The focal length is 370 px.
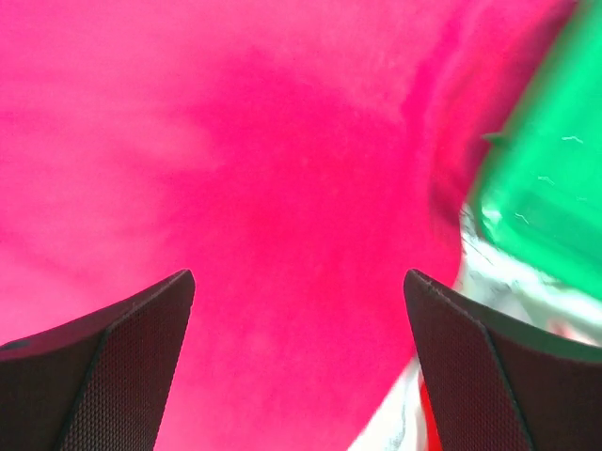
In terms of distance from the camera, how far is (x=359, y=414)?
0.256 m

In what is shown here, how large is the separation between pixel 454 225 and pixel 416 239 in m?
0.024

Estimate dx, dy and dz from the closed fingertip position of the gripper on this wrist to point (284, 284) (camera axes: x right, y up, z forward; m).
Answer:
(-0.009, -0.016, 0.090)

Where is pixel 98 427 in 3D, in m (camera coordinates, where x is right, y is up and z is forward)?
(-0.044, -0.043, 0.080)

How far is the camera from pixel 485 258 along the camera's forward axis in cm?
22.8

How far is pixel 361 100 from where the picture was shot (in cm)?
21.4

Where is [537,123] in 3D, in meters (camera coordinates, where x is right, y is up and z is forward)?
(0.099, 0.044, 0.153)

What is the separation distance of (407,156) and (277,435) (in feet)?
0.696

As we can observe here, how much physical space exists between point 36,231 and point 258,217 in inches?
5.88

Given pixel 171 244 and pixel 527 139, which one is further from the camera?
pixel 171 244

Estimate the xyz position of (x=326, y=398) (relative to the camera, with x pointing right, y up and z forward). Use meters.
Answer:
(0.018, -0.117, 0.255)

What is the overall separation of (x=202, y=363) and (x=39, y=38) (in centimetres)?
22.7

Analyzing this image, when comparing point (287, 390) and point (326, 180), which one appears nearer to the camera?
point (326, 180)

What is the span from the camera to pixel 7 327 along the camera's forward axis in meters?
0.258

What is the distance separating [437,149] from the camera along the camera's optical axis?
21.7 cm

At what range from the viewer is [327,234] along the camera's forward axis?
231mm

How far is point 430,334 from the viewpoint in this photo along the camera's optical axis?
11.7cm

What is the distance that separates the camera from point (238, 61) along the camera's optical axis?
21.4cm

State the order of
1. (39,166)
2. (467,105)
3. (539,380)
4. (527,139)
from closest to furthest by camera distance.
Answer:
1. (539,380)
2. (527,139)
3. (467,105)
4. (39,166)

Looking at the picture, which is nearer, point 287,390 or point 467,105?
point 467,105

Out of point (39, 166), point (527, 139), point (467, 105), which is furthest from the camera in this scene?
point (39, 166)

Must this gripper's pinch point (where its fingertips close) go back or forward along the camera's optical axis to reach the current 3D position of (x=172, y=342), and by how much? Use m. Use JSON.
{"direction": "back", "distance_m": 0.026}

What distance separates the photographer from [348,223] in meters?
0.229

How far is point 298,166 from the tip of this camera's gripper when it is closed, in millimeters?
94

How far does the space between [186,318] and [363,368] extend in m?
0.151

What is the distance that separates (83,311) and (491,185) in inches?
10.29

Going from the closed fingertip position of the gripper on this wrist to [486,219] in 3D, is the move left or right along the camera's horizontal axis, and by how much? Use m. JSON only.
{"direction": "right", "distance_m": 0.084}
